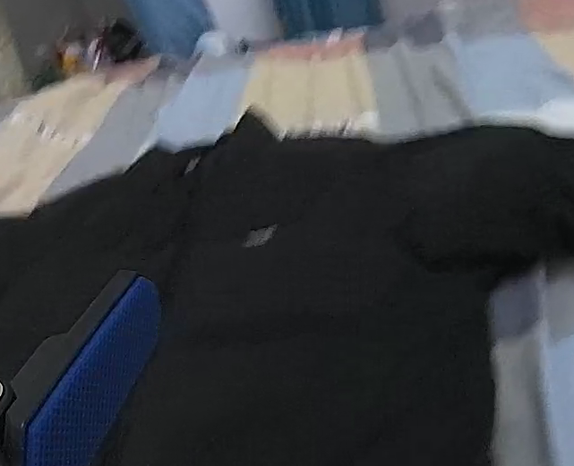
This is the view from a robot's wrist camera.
### Determine the distance from the jacket at pixel (298, 289) to the point at (398, 435).
16.6 centimeters

### I'd like the distance from the camera to the jacket at pixel (298, 289).
47.8 centimeters

### the depth at the point at (112, 198)?
66.4 centimeters

### Which is closer: the point at (398, 435), the point at (407, 242)?
the point at (398, 435)

### whats closer to the camera the point at (89, 99) or the point at (190, 434)
the point at (190, 434)

### Estimate depth: the point at (260, 348).
43.6 centimeters

### How far into the scene is the point at (175, 70), counting from the camera?
112.5 centimeters

